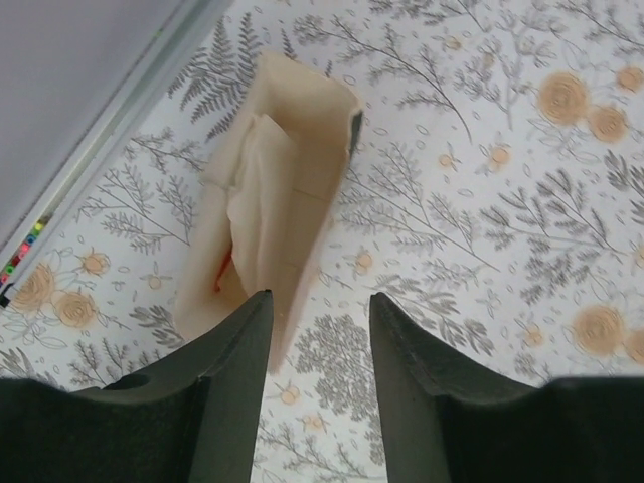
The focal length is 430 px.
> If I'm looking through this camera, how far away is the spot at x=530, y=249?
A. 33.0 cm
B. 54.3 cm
A.
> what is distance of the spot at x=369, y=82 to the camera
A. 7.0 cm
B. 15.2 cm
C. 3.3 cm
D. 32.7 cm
D.
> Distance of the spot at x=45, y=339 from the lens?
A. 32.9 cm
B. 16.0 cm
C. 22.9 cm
A.
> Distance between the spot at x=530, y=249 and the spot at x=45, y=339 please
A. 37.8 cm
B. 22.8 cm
A.
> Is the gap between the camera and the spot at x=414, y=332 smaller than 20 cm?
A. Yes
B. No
A.
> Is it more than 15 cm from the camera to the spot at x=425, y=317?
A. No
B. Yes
B.
